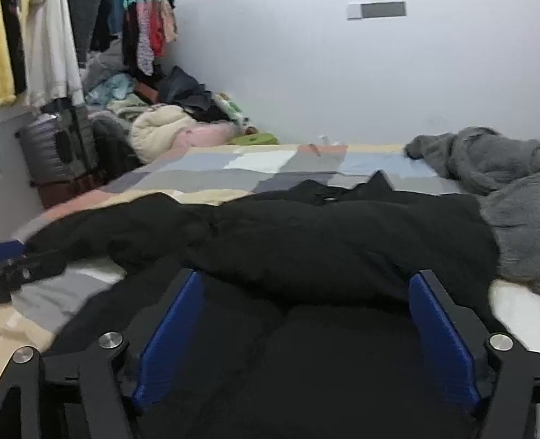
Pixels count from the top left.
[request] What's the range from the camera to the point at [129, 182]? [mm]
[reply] About 1027 millimeters.
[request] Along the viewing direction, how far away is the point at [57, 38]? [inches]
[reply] Roughly 41.8 inches from the viewpoint.
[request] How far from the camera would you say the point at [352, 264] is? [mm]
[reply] Around 354 millimeters.
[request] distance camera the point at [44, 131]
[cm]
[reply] Depth: 157.3 centimeters.
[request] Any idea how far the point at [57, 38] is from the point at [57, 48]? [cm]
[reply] roughly 4.5 centimeters
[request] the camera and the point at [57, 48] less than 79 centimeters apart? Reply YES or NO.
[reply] NO
